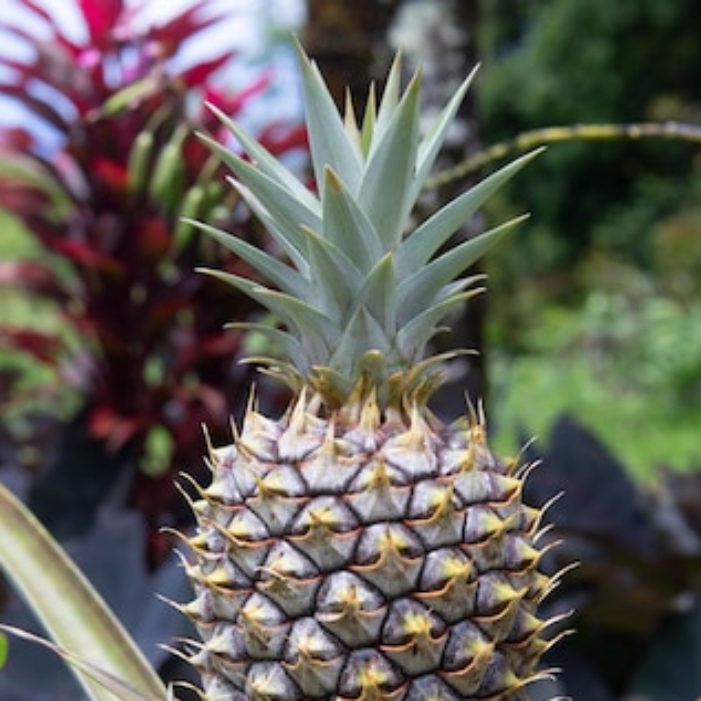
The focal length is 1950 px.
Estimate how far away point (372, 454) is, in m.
0.647
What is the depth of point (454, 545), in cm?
64.3
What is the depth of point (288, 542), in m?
0.646
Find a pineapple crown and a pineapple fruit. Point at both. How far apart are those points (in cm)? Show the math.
Pineapple crown: at (359, 244), depth ≈ 66.0 cm
Pineapple fruit: at (361, 507), depth ≈ 64.1 cm
Difference in the image plane ≈ 8.9 cm
Depth difference = 66.0 - 64.1 = 1.9 cm
Distance = √(difference in the image plane² + depth difference²) = √(8.9² + 1.9²) = 9.1 cm
